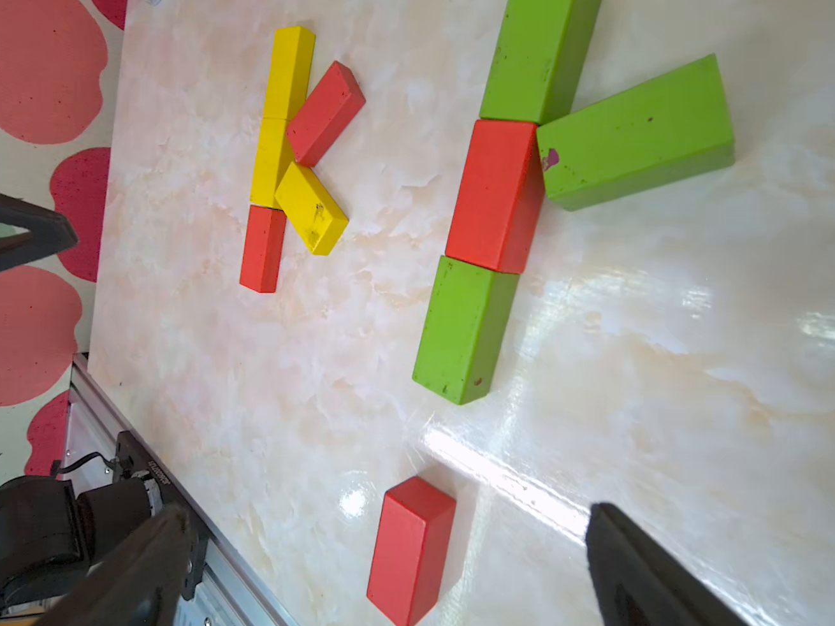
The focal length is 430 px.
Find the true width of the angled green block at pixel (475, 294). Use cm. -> Approx. 3.8 centimetres.
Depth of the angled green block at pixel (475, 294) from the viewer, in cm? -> Approx. 19.8 centimetres.
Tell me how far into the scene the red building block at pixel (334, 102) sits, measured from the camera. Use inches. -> Approx. 11.2 inches.
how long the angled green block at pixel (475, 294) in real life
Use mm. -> Approx. 61 millimetres.
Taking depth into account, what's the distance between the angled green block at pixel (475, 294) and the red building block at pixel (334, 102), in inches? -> Approx. 6.4 inches.
